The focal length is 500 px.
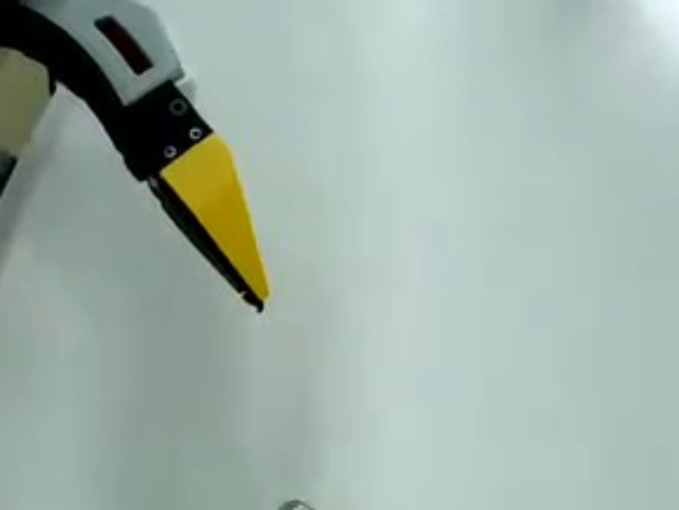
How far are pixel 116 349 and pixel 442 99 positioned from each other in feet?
0.751

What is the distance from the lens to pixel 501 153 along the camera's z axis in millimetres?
274

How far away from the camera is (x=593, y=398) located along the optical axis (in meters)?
0.214

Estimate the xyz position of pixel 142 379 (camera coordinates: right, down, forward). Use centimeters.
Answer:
(-8.7, 5.5, 20.3)

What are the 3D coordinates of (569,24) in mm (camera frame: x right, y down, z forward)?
(191, -188, 345)

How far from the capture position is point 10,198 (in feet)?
0.786

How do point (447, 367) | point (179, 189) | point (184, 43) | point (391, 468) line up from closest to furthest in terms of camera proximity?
1. point (179, 189)
2. point (391, 468)
3. point (447, 367)
4. point (184, 43)

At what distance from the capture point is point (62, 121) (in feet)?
0.873

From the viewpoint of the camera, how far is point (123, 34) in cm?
12.9

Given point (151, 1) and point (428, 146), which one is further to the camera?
point (151, 1)

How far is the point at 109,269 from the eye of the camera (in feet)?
0.739

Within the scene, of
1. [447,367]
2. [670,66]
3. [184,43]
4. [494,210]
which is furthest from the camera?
[670,66]

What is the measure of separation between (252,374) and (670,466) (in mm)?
219

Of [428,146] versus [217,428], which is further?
[428,146]

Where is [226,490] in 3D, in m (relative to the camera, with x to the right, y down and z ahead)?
(-0.045, 0.097, 0.185)

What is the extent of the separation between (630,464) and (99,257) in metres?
0.285

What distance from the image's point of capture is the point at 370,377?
0.212m

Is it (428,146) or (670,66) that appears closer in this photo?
(428,146)

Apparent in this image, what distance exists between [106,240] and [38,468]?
0.118 metres

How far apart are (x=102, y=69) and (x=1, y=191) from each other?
0.627 ft

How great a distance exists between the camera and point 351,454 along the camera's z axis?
0.645 ft

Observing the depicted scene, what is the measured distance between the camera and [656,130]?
30.2cm

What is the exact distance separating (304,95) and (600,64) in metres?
0.232
